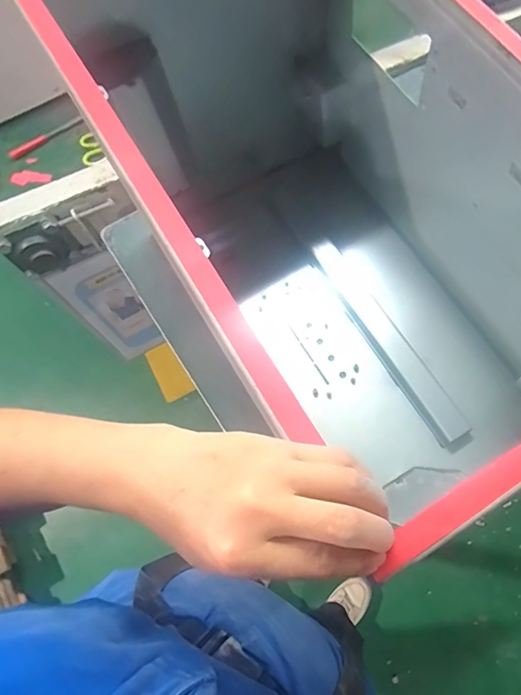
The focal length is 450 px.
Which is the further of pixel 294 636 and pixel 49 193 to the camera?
pixel 49 193

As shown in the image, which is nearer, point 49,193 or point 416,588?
point 49,193

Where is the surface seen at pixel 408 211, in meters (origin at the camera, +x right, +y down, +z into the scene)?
(0.190, -0.163, 0.560)

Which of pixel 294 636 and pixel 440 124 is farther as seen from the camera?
pixel 440 124

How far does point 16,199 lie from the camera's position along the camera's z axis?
77.2 cm

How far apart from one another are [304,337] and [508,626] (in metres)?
0.99

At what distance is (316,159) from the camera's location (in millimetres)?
722

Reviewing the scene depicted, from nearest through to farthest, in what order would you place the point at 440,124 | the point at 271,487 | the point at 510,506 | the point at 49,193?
the point at 271,487, the point at 440,124, the point at 49,193, the point at 510,506

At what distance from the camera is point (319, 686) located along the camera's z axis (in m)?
0.34

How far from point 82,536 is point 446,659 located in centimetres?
101.5

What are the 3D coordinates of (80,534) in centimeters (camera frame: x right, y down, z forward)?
(-46.9, 52.2, 129.2)

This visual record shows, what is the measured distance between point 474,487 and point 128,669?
0.618 feet

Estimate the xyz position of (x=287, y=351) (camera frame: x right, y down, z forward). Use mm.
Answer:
(42, 11, 587)

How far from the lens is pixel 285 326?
604 millimetres

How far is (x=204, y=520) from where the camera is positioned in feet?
0.62

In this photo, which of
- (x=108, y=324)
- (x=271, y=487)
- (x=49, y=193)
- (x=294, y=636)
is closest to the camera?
(x=271, y=487)

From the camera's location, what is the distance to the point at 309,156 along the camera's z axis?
0.72 metres

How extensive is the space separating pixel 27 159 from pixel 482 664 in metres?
1.40

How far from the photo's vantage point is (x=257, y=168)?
2.387 feet

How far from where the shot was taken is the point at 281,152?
71.3 centimetres

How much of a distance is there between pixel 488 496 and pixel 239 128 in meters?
0.62

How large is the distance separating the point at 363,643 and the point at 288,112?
3.658 ft

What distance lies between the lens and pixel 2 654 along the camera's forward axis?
196 millimetres
